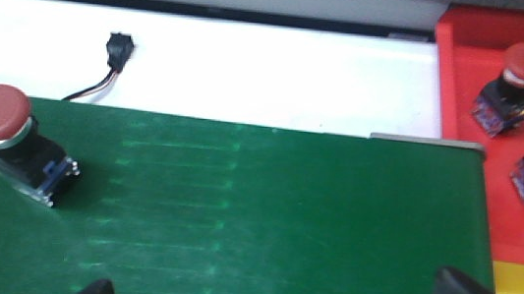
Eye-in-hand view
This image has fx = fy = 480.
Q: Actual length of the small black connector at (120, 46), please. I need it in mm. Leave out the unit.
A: 35
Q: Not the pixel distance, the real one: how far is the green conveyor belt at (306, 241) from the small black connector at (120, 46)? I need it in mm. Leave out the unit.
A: 283
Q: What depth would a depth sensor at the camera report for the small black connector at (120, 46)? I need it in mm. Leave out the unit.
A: 458
